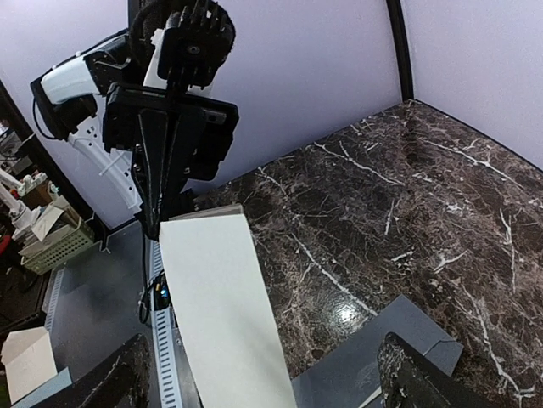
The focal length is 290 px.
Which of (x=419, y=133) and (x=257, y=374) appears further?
(x=419, y=133)

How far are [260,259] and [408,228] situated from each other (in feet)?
0.892

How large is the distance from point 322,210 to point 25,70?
74.6 centimetres

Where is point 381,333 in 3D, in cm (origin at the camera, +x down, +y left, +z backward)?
(17.6, -16.1, -34.8)

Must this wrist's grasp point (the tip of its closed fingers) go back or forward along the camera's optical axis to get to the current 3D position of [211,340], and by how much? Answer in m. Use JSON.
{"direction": "forward", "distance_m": 0.040}

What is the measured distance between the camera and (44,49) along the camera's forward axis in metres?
0.461

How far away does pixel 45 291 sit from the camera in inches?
26.49

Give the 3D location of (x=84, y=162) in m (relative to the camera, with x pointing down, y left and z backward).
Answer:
(-0.107, 0.460, -0.646)

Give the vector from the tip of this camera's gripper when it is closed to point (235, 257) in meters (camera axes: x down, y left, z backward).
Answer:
(-0.030, 0.012, -0.027)

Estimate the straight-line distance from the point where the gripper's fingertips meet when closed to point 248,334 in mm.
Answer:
31

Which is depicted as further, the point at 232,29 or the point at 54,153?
the point at 54,153

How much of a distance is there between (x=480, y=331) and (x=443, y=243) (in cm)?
16.1

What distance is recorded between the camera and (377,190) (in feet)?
1.797

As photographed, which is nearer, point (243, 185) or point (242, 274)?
point (242, 274)

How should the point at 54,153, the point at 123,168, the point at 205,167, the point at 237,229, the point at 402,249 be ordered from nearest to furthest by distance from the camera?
the point at 237,229
the point at 205,167
the point at 402,249
the point at 123,168
the point at 54,153

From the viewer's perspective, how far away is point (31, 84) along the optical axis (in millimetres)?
339

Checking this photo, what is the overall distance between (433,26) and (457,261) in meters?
0.582

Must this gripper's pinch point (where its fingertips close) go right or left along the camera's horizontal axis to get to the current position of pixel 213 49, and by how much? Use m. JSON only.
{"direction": "left", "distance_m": 0.027}

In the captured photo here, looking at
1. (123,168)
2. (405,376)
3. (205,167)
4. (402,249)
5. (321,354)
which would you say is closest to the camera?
(405,376)

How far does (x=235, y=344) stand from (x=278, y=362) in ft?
0.073

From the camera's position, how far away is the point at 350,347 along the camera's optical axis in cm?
35.0

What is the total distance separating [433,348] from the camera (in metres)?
0.304

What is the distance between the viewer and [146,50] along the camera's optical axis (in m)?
0.235

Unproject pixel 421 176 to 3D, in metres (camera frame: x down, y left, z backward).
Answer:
(-0.057, -0.322, -0.534)

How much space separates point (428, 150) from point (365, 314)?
41.1cm

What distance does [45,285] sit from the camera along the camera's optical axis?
2.284ft

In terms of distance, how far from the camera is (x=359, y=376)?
1.035 feet
